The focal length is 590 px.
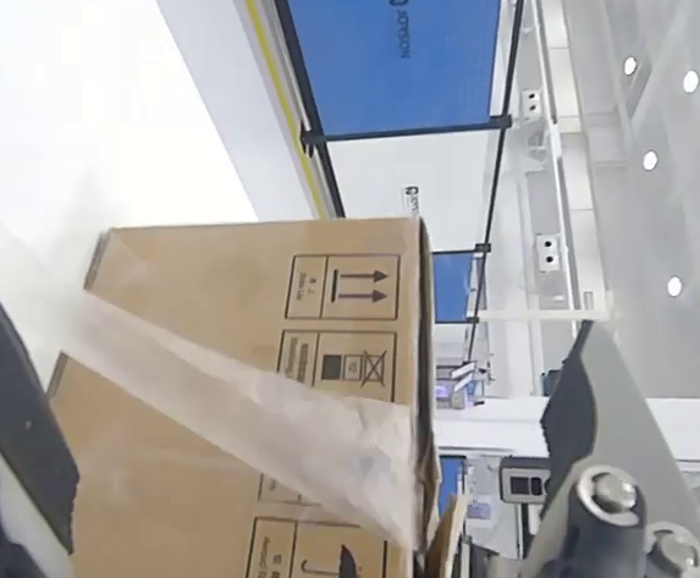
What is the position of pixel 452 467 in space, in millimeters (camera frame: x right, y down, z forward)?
(1070, 1867, 6188)

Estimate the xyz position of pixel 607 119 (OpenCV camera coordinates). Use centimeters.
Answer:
(276.2, -182.8, 656.5)

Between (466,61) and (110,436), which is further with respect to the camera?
(466,61)

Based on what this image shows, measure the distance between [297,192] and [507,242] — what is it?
3.64 meters

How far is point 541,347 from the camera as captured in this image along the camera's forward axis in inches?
258.96

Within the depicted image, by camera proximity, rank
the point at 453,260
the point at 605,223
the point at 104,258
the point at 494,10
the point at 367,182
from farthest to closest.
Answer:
the point at 605,223 → the point at 453,260 → the point at 367,182 → the point at 494,10 → the point at 104,258

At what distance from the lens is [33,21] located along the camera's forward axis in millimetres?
241

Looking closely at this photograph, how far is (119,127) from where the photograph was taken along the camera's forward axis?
0.31m

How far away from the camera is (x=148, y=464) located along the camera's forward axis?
0.746 feet

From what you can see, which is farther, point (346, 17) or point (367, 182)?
point (367, 182)

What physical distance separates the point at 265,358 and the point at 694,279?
7.27 m

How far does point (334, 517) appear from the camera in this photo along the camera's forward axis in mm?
208

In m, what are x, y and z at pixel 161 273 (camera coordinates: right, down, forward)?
(-0.091, -0.008, 0.277)

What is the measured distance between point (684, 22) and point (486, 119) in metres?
4.39

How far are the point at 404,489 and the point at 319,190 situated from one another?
3.54 metres

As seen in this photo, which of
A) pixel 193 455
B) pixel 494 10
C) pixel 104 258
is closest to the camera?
pixel 193 455

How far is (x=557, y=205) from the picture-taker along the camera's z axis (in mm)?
6331

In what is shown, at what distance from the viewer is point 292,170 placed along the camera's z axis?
318.7 centimetres

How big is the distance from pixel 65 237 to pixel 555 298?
6.61m

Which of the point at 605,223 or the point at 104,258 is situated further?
the point at 605,223

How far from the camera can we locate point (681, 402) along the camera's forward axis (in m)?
5.88

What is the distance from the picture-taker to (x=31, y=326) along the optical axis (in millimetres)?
235

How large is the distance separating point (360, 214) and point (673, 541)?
3.98 meters
